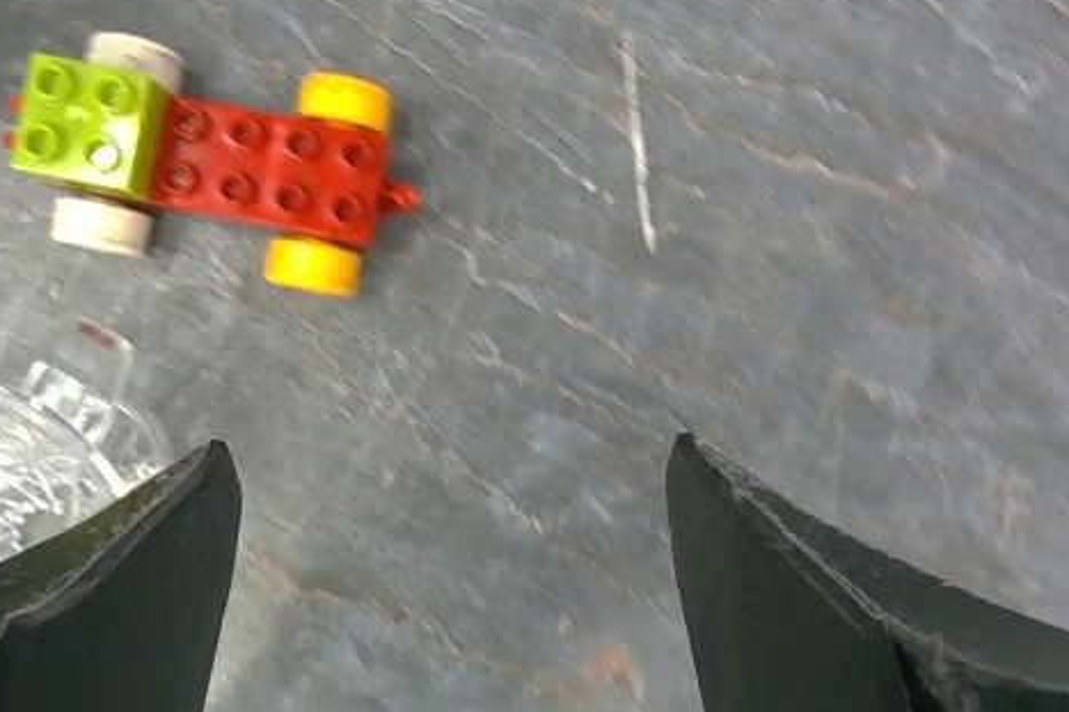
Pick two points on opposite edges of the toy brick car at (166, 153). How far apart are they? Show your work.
True size ≈ 10.8 cm
Edge pixels: (16, 126), (417, 199)
Size in pixels = √((417 − 16)² + (199 − 126)²) = 408 px
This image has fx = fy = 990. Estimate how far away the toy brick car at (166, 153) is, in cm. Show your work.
Depth = focal length × true size ÷ size in pixels = 990 × 10.8 ÷ 408 = 26.2 cm
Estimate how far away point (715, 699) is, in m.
0.122
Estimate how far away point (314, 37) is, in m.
0.310
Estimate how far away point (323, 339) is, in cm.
31.0
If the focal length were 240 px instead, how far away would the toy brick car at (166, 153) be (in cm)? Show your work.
Depth = focal length × true size ÷ size in pixels = 240 × 10.8 ÷ 408 = 6.4 cm
